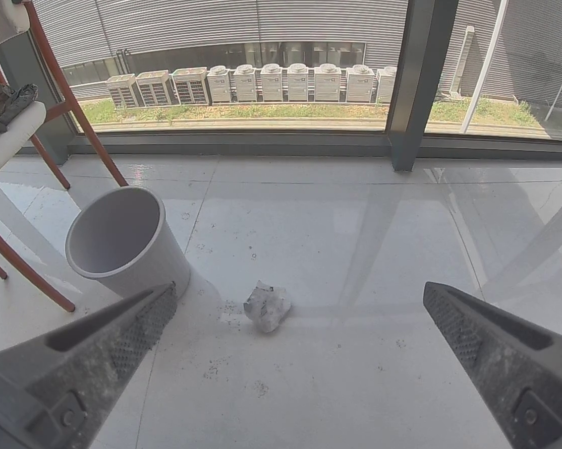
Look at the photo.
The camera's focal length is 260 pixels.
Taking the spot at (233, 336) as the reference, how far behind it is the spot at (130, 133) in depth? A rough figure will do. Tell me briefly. Estimated 0.42 m.
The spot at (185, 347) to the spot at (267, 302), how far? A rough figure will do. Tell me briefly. 0.22 m or so.
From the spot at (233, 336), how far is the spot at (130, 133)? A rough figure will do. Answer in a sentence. My estimate is 0.94 m.
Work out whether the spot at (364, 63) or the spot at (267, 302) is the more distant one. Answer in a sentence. It's the spot at (364, 63).
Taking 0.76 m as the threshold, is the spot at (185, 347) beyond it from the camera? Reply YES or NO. NO
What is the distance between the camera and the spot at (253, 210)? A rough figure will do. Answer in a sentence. The spot at (253, 210) sits about 0.80 m away.
